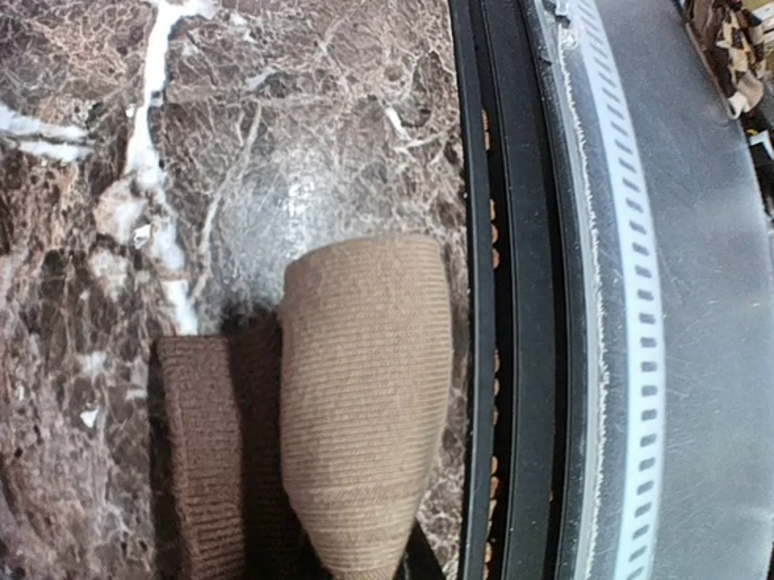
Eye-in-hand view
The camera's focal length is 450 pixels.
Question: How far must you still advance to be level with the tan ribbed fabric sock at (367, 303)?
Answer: around 0.008 m

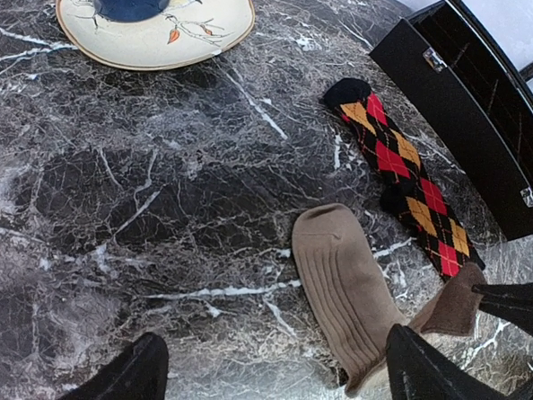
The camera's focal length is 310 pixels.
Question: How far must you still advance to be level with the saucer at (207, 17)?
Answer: around 0.261 m

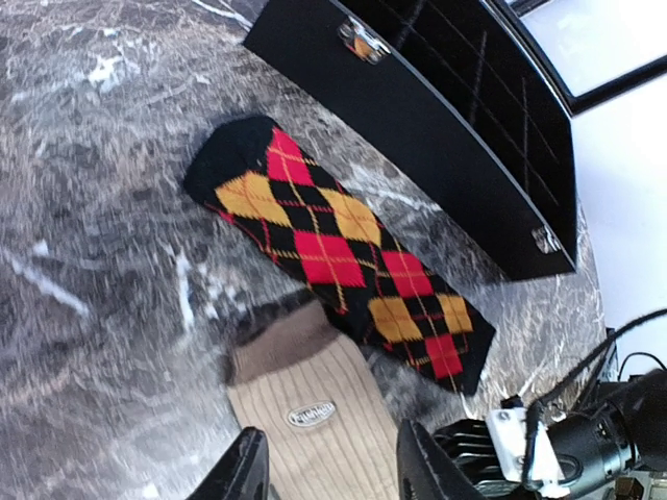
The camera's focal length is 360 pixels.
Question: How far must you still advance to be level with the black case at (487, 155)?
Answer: around 0.175 m

